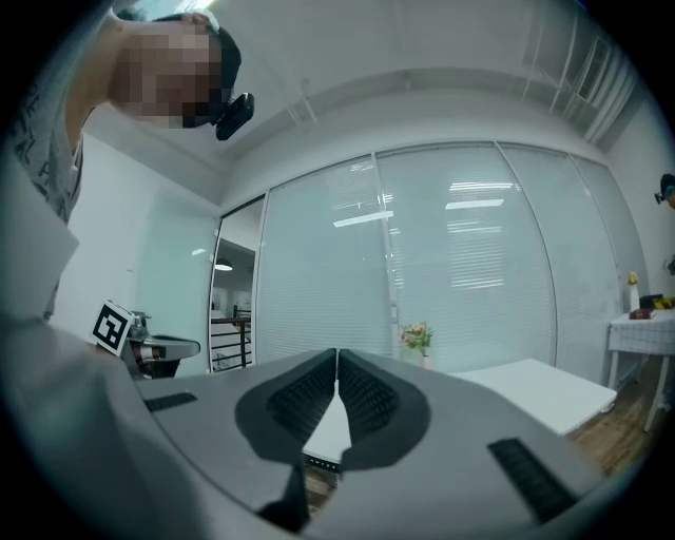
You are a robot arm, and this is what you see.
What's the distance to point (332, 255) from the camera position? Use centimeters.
110.3 centimeters
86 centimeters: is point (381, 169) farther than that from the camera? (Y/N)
Y
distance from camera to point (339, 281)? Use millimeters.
1048 millimeters
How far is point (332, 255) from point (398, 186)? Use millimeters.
702 millimeters
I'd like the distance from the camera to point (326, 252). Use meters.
1.126 meters
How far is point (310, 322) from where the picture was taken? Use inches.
41.4 inches
